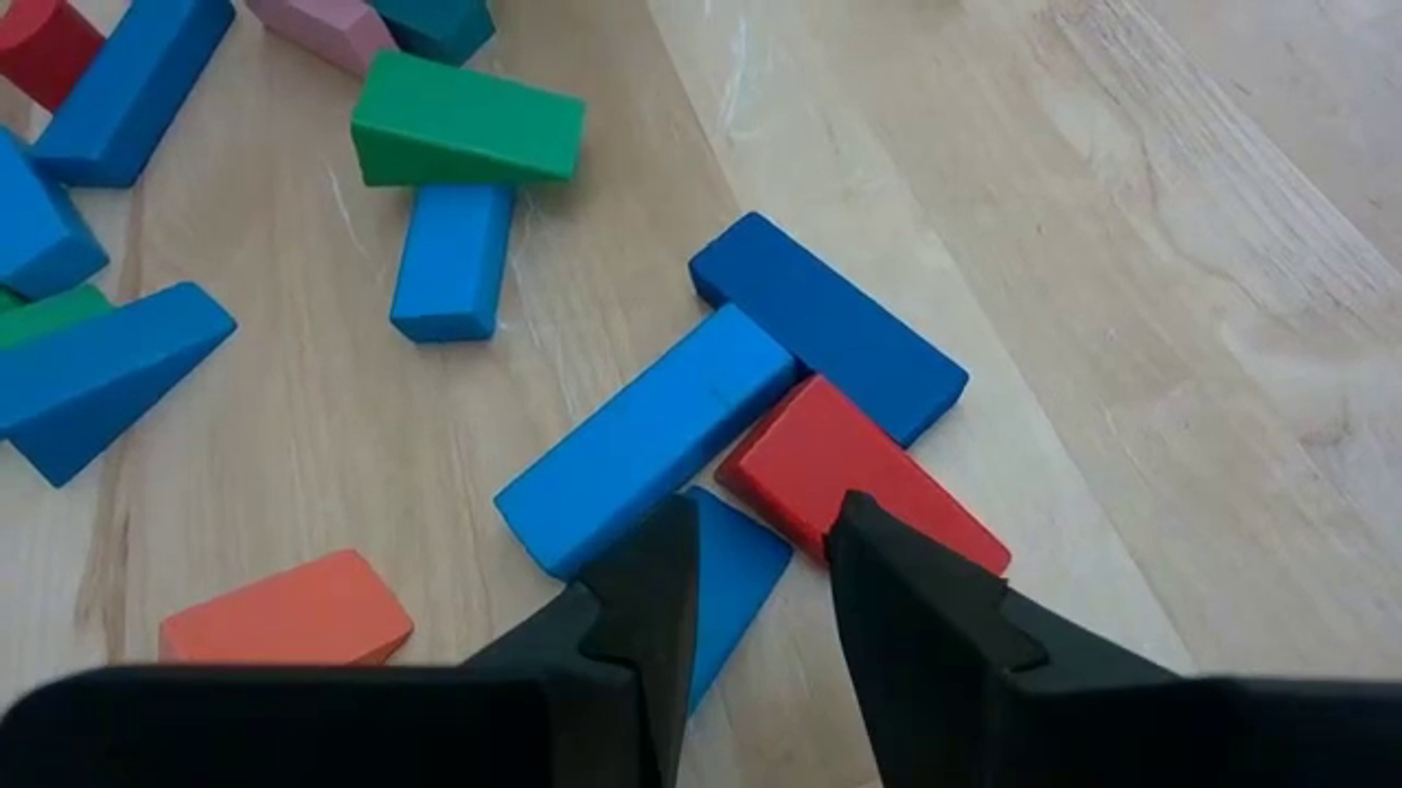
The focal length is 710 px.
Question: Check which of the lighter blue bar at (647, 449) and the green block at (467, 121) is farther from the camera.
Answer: My answer is the green block.

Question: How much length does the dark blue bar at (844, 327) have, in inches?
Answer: Approximately 2.8 inches.

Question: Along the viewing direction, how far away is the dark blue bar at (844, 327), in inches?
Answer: Depth: 6.7 inches.

